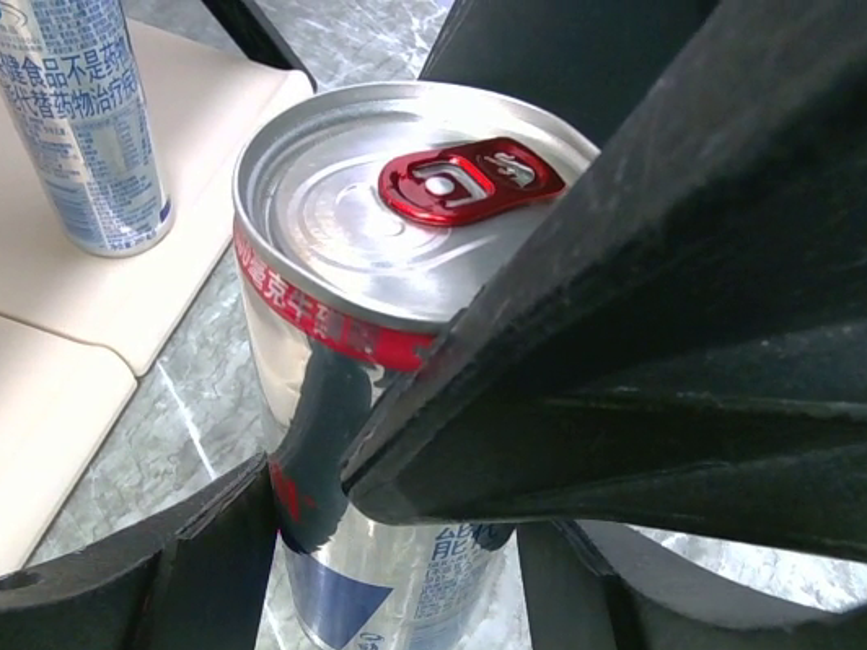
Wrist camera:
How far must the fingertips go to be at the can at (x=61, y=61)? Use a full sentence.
The can at (x=61, y=61) lies roughly 20.6 centimeters from the fingertips.
